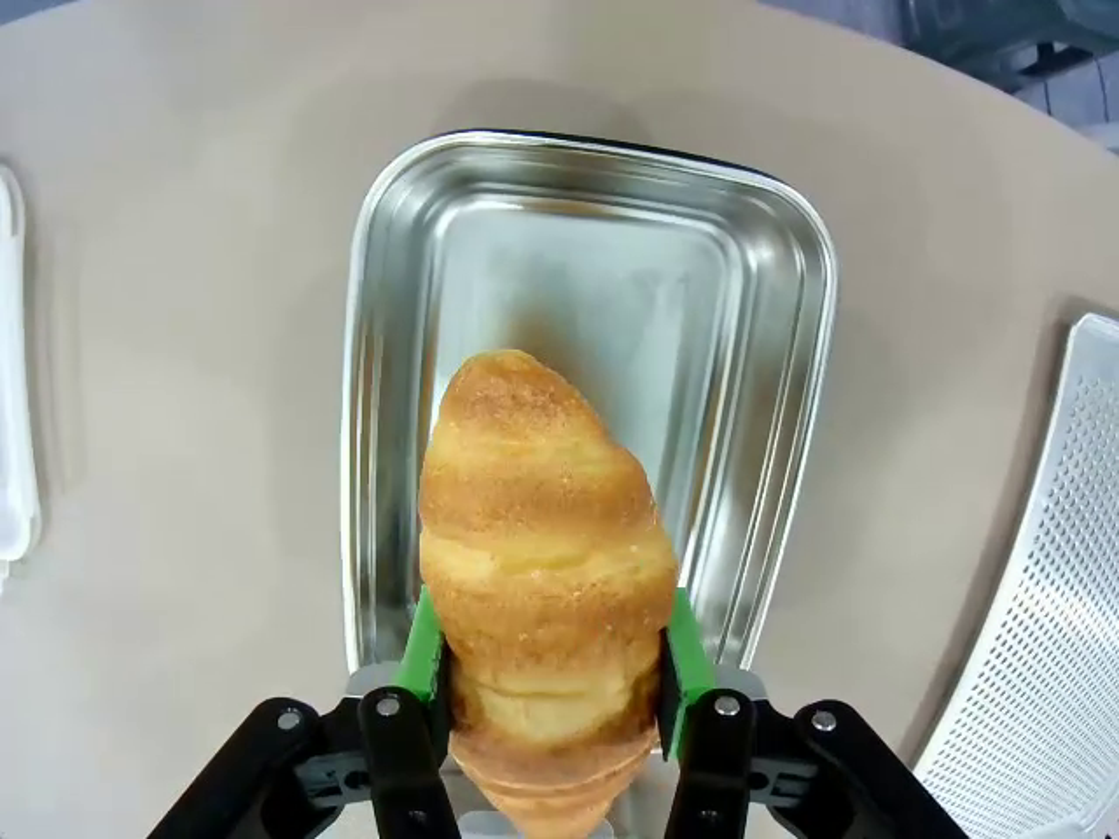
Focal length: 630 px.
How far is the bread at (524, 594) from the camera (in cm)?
12.0
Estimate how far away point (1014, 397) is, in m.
0.22
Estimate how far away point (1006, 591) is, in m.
0.25
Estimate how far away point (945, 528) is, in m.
0.24
